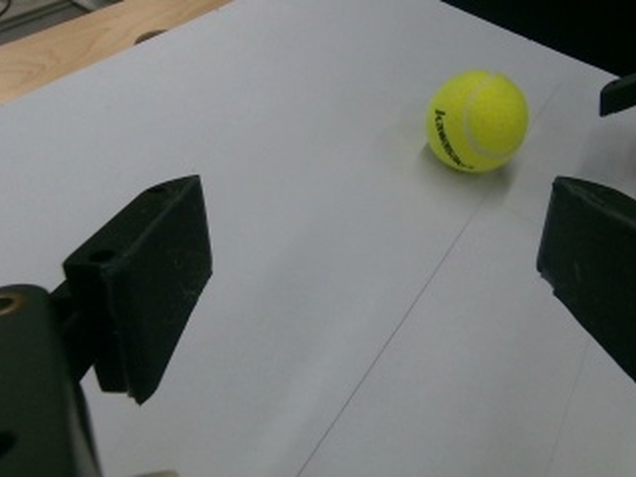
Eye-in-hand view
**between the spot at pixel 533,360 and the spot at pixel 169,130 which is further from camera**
The spot at pixel 169,130

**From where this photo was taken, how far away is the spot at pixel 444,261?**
About 25.6 cm

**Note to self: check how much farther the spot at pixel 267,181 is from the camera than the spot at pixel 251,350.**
About 6.9 cm

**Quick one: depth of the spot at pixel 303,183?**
About 28.3 cm

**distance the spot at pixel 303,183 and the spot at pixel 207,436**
About 15.8 cm

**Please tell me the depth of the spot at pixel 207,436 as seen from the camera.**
About 18.8 cm

